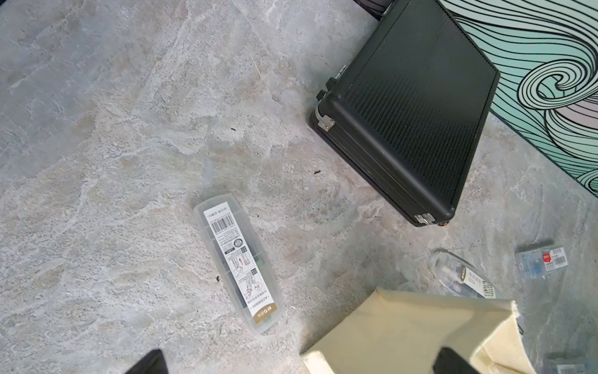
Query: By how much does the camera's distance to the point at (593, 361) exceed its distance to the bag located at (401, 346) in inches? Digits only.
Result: 10.0
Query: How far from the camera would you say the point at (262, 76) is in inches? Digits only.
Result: 13.9
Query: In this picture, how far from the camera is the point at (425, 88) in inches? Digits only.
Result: 14.8
